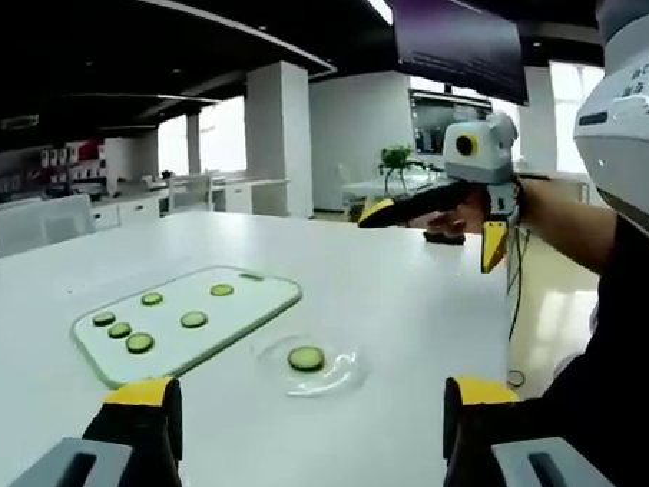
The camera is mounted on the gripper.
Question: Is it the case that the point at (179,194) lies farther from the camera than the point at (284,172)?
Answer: No.

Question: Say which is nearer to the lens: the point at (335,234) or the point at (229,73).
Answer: The point at (335,234).

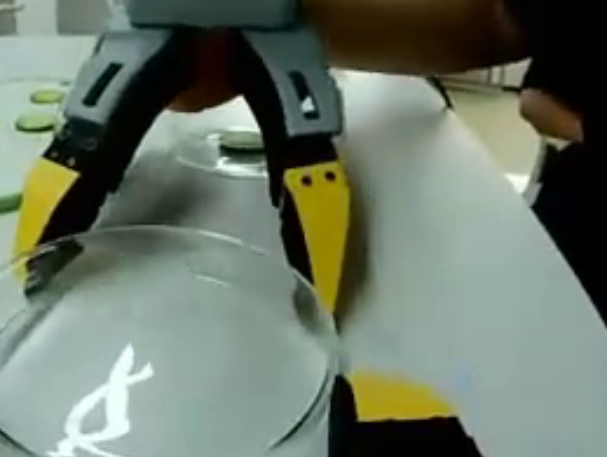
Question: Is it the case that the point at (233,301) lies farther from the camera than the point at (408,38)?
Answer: No.

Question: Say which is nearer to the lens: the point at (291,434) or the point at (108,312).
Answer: The point at (291,434).

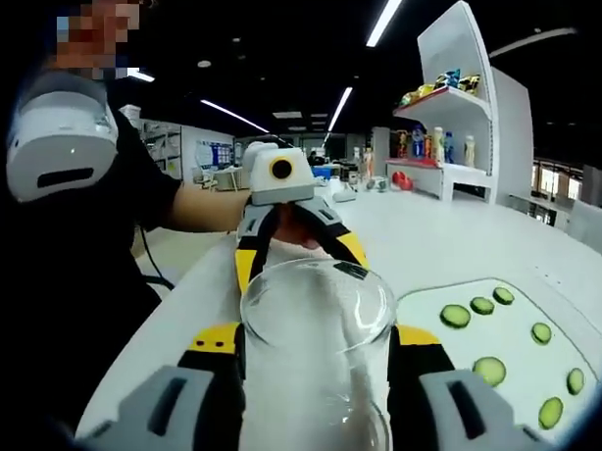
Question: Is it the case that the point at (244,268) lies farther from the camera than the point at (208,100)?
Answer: No.

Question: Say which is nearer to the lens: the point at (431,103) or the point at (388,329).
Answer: The point at (388,329).

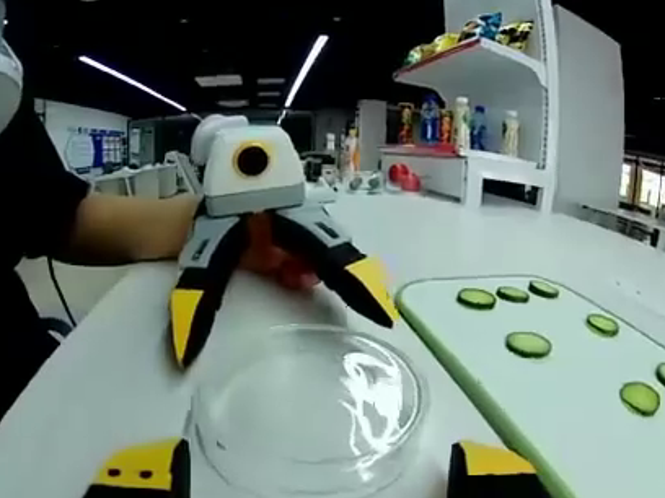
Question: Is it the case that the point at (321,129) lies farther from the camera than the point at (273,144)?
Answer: Yes.

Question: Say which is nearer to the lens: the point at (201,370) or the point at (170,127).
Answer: The point at (201,370).

